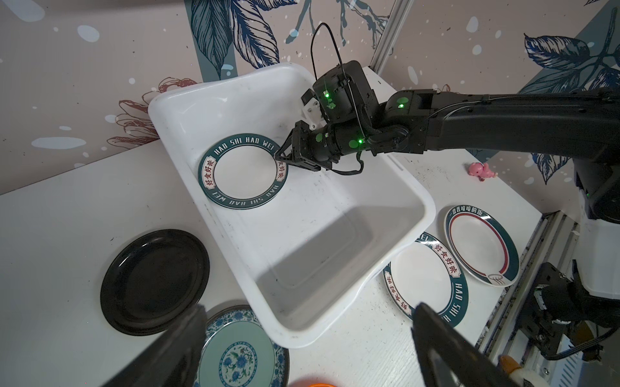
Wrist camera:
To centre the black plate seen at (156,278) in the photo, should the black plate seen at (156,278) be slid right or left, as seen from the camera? Right
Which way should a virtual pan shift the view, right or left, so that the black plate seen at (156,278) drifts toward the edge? Right
